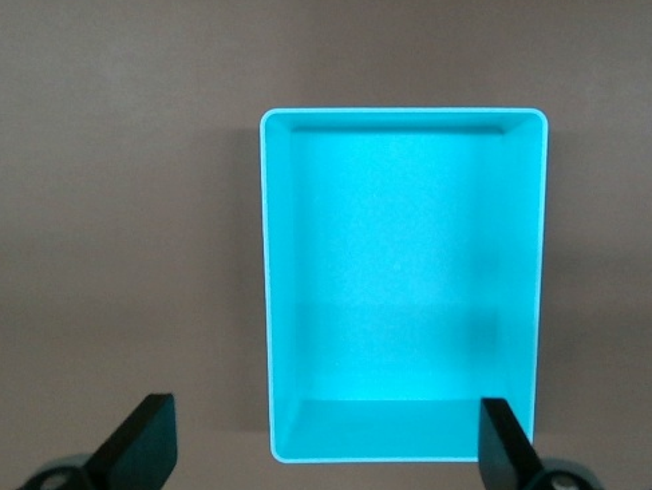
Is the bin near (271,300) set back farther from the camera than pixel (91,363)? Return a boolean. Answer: False
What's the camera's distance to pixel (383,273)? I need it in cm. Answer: Roughly 53.8 cm.
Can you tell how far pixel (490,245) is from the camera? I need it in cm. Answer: Roughly 52.3 cm.
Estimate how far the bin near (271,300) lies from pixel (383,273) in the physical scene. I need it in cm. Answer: Roughly 13.0 cm.
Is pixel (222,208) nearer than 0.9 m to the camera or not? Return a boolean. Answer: True
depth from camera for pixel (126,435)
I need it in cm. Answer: Roughly 13.1 cm.
